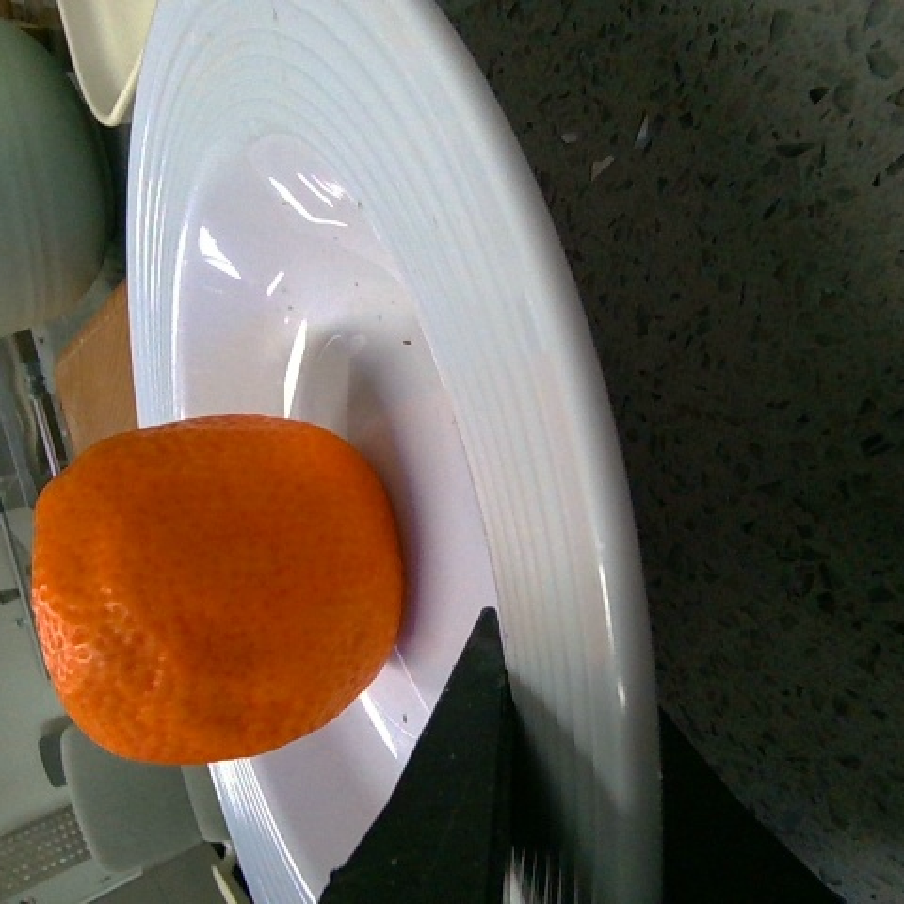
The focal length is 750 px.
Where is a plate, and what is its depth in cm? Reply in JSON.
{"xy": [349, 268], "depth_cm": 14.4}
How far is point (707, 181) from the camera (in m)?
0.10
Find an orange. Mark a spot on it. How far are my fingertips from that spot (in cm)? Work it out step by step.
Where the fingertips would meet: at (511, 629), depth ~ 10.0 cm
Orange: at (219, 554), depth ~ 12.3 cm
Forward = object depth - fingertip depth = 12.3 - 10.0 = 2.3 cm
Right of the fingertips ~ -4.6 cm
Down from the fingertips ~ -0.7 cm
Straight-line distance = sqrt(forward**2 + right**2 + down**2) = sqrt(2.3**2 + (-4.6)**2 + (-0.7)**2) = 5.2 cm
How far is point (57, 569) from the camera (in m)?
0.12
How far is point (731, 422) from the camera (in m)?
0.10
